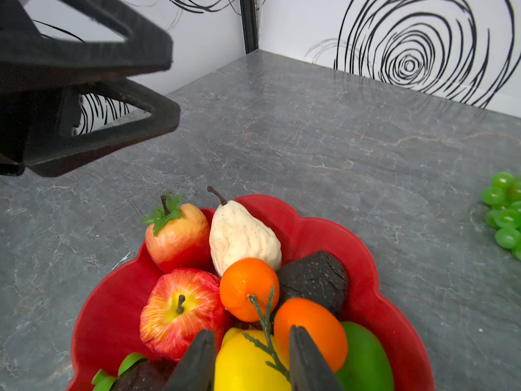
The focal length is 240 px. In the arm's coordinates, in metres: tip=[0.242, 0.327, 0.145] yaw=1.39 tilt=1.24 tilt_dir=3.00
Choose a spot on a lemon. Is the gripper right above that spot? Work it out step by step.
Lemon: pixel (249, 379)
Going straight down, the gripper lands at: (262, 379)
Gap right in the image ≈ -0.008 m
Gap up in the image ≈ 0.001 m
Image right, in the arm's axes = (cos(yaw), sin(yaw)) = (cos(1.39), sin(1.39)) = (0.180, 0.984)
Image up, in the arm's axes = (-sin(yaw), cos(yaw)) = (-0.984, 0.180)
Move = gap right × image right + gap up × image up = -0.008 × (0.180, 0.984) + 0.001 × (-0.984, 0.180) = (-0.002, -0.008) m
New position = tip + move = (0.242, 0.327) + (-0.002, -0.008) = (0.240, 0.319) m
Length of the move = √((-0.002)² + (-0.008)²) = 0.008 m
Lined up (within 0.02 m)? 0.008 < 0.02, so yes
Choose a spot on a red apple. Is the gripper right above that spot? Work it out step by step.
Red apple: pixel (180, 315)
Going straight down, the gripper lands at: (262, 379)
Gap right in the image ≈ -0.058 m
Gap up in the image ≈ 0.038 m
Image right, in the arm's axes = (cos(yaw), sin(yaw)) = (cos(1.39), sin(1.39)) = (0.180, 0.984)
Image up, in the arm's axes = (-sin(yaw), cos(yaw)) = (-0.984, 0.180)
Move = gap right × image right + gap up × image up = -0.058 × (0.180, 0.984) + 0.038 × (-0.984, 0.180) = (-0.048, -0.050) m
New position = tip + move = (0.242, 0.327) + (-0.048, -0.050) = (0.194, 0.277) m
Length of the move = √((-0.048)² + (-0.050)²) = 0.069 m
Lined up (within 0.02 m)? 0.069 ≥ 0.02, so no
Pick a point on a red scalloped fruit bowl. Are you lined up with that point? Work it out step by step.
Red scalloped fruit bowl: pixel (107, 323)
Going straight down, the gripper lands at: (262, 379)
Gap right in the image ≈ -0.132 m
Gap up in the image ≈ 0.046 m
Image right, in the arm's axes = (cos(yaw), sin(yaw)) = (cos(1.39), sin(1.39)) = (0.180, 0.984)
Image up, in the arm's axes = (-sin(yaw), cos(yaw)) = (-0.984, 0.180)
Move = gap right × image right + gap up × image up = -0.132 × (0.180, 0.984) + 0.046 × (-0.984, 0.180) = (-0.069, -0.122) m
New position = tip + move = (0.242, 0.327) + (-0.069, -0.122) = (0.173, 0.205) m
Length of the move = √((-0.069)² + (-0.122)²) = 0.140 m
Lined up (within 0.02 m)? 0.140 ≥ 0.02, so no
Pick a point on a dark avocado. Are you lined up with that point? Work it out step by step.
Dark avocado: pixel (317, 278)
Going straight down, the gripper lands at: (262, 379)
Gap right in the image ≈ 0.045 m
Gap up in the image ≈ 0.061 m
Image right, in the arm's axes = (cos(yaw), sin(yaw)) = (cos(1.39), sin(1.39)) = (0.180, 0.984)
Image up, in the arm's axes = (-sin(yaw), cos(yaw)) = (-0.984, 0.180)
Move = gap right × image right + gap up × image up = 0.045 × (0.180, 0.984) + 0.061 × (-0.984, 0.180) = (-0.052, 0.055) m
New position = tip + move = (0.242, 0.327) + (-0.052, 0.055) = (0.190, 0.382) m
Length of the move = √((-0.052)² + 0.055²) = 0.076 m
Lined up (within 0.02 m)? 0.076 ≥ 0.02, so no
